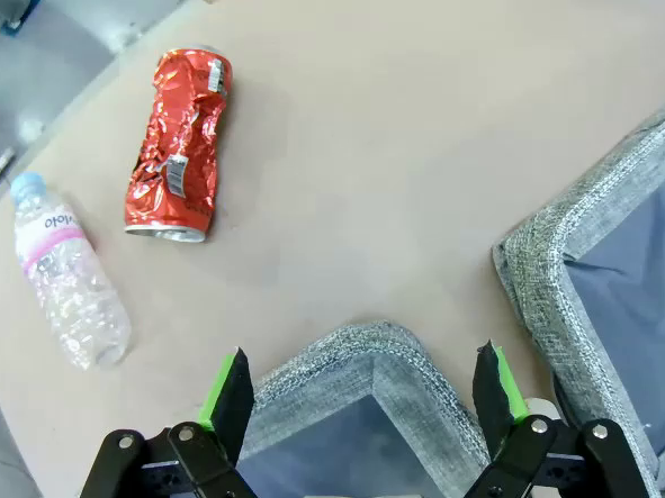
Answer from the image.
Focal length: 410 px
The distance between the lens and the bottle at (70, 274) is 238 mm.
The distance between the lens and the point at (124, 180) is 283 mm.
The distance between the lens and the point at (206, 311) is 259 mm.
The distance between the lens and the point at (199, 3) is 296 mm.
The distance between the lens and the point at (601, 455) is 76 mm.
